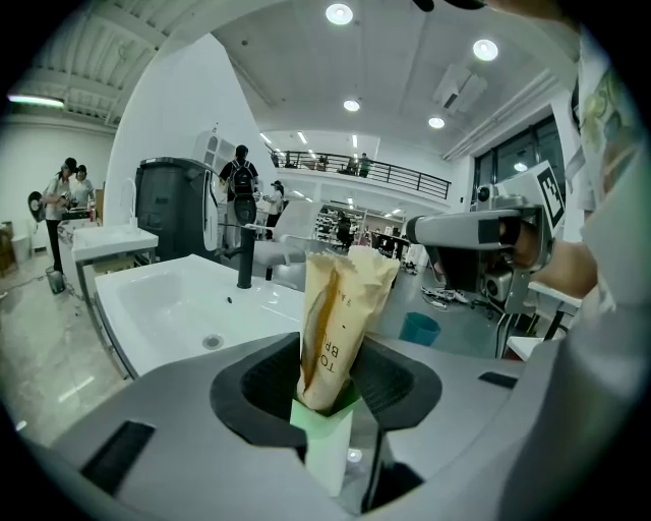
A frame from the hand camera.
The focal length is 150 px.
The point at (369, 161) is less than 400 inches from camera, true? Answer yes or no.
yes
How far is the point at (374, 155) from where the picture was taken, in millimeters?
6160
